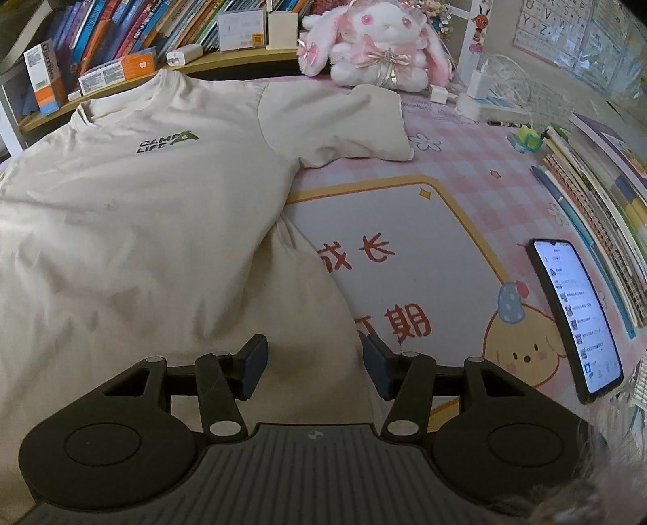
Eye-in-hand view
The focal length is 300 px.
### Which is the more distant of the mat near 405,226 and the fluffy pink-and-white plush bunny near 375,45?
The fluffy pink-and-white plush bunny.

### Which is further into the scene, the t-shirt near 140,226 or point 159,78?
Point 159,78.

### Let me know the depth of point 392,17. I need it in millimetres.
311 millimetres.

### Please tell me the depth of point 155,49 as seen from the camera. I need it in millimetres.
369 millimetres.

